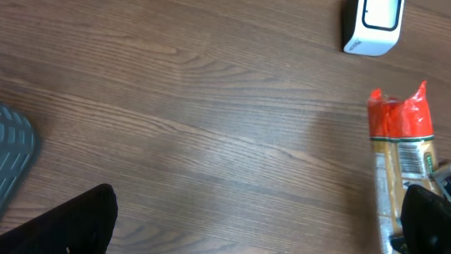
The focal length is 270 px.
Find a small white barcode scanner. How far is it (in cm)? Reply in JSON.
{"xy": [372, 20], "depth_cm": 47.7}
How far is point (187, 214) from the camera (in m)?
0.413
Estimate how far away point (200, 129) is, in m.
0.445
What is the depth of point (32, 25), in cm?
43.0
